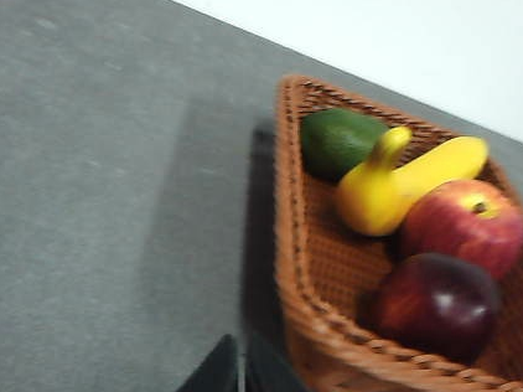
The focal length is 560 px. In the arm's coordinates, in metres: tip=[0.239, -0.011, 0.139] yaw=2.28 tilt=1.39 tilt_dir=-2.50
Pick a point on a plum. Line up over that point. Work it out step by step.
Plum: at (438, 305)
Where the gripper would land: below the picture
Error right in the picture ~ 0.125 m
Error up in the picture ~ 0.127 m
Picture right, in the arm's axes = (cos(yaw), sin(yaw)) = (cos(2.28), sin(2.28)) = (-0.651, 0.759)
Picture up, in the arm's axes = (-sin(yaw), cos(yaw)) = (-0.759, -0.651)
Move = error right * picture right + error up * picture up = 0.125 * (-0.651, 0.759) + 0.127 * (-0.759, -0.651) = (-0.178, 0.012) m
Target = tip + move = (0.239, -0.011) + (-0.178, 0.012) = (0.061, 0.001) m
Length of the move = sqrt((-0.178)**2 + 0.012**2) = 0.178 m
Already lined up (within 0.02 m)? 0.178 >= 0.02, so no
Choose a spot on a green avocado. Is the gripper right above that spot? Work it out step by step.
Green avocado: at (338, 140)
Where the gripper would land: below the picture
Error right in the picture ~ 0.097 m
Error up in the picture ~ 0.300 m
Picture right, in the arm's axes = (cos(yaw), sin(yaw)) = (cos(2.28), sin(2.28)) = (-0.651, 0.759)
Picture up, in the arm's axes = (-sin(yaw), cos(yaw)) = (-0.759, -0.651)
Move = error right * picture right + error up * picture up = 0.097 * (-0.651, 0.759) + 0.300 * (-0.759, -0.651) = (-0.291, -0.122) m
Target = tip + move = (0.239, -0.011) + (-0.291, -0.122) = (-0.052, -0.133) m
Length of the move = sqrt((-0.291)**2 + (-0.122)**2) = 0.316 m
Lined up (within 0.02 m)? 0.316 >= 0.02, so no
